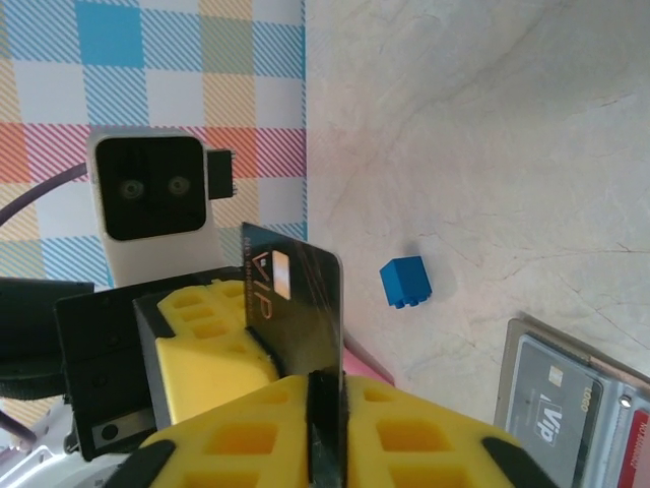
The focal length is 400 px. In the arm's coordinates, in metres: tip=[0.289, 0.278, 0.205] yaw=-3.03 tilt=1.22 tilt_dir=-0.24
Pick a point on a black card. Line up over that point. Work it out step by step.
Black card: at (295, 305)
Spot straight below the gripper: right of the picture
Gap right in the picture: about -0.005 m
Gap up in the picture: about 0.021 m
Picture right, in the arm's axes = (cos(yaw), sin(yaw)) = (cos(-3.03), sin(-3.03)) = (-0.994, -0.111)
Picture up, in the arm's axes = (-sin(yaw), cos(yaw)) = (0.111, -0.994)
Move = gap right * picture right + gap up * picture up = -0.005 * (-0.994, -0.111) + 0.021 * (0.111, -0.994) = (0.007, -0.020) m
Target = tip + move = (0.289, 0.278) + (0.007, -0.020) = (0.296, 0.258) m
Length of the move = sqrt(0.007^2 + (-0.020)^2) = 0.021 m
Lined up before moving (within 0.02 m)? 0.021 >= 0.02, so no
